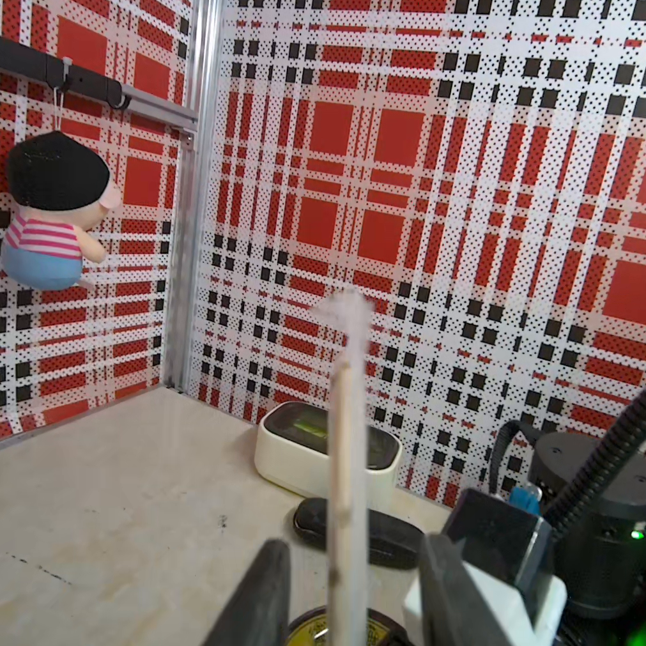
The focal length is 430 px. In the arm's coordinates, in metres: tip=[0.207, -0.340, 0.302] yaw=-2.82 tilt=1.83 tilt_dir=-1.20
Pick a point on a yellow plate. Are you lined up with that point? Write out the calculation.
Yellow plate: pixel (308, 629)
Spot straight below the gripper: (352, 559)
Offset right in the image ≈ 0.008 m (measured parallel to the ground, though from here the point appears left of the landing spot)
Offset up in the image ≈ 0.245 m (measured parallel to the ground, though from here the point appears below the landing spot)
Image right, in the arm's axes = (cos(yaw), sin(yaw)) = (cos(-2.82), sin(-2.82)) = (-0.949, -0.316)
Image up, in the arm's axes = (-sin(yaw), cos(yaw)) = (0.316, -0.949)
Move = offset right · image right + offset up · image up = 0.008 · (-0.949, -0.316) + 0.245 · (0.316, -0.949) = (0.070, -0.235) m
Target = tip + move = (0.207, -0.340) + (0.070, -0.235) = (0.277, -0.575) m
Distance to move = √(0.070² + (-0.235)²) = 0.245 m
Lined up (within 0.02 m)? 0.245 ≥ 0.02, so no
